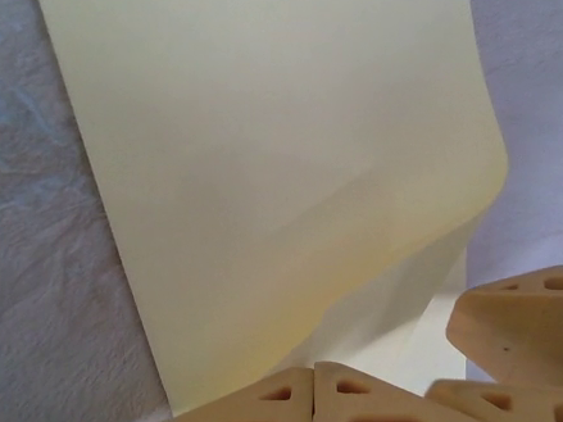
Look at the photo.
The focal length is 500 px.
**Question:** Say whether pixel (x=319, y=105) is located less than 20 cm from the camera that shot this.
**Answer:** Yes.

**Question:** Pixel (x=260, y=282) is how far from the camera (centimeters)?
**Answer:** Roughly 10.5 cm.

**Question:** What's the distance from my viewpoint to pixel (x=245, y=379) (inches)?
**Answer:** Roughly 4.3 in.

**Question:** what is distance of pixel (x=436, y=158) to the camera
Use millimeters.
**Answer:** Roughly 133 mm.

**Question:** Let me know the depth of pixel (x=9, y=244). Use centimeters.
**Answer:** Roughly 7.2 cm.

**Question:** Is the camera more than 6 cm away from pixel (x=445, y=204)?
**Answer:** Yes.

